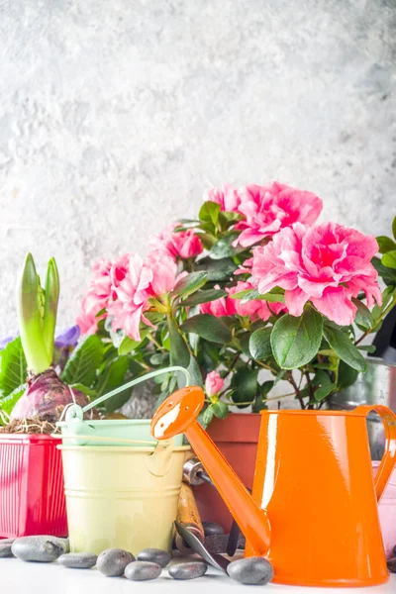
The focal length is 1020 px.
est. distance the pink azalea flower at x=319, y=268 to the smooth stone at x=39, y=548 (centimeters): 24
closer: the terracotta flower pot at x=238, y=456 or the yellow metal bucket at x=122, y=496: yellow metal bucket
camera range to the watering can spout at x=213, y=463 (centimeters): 58
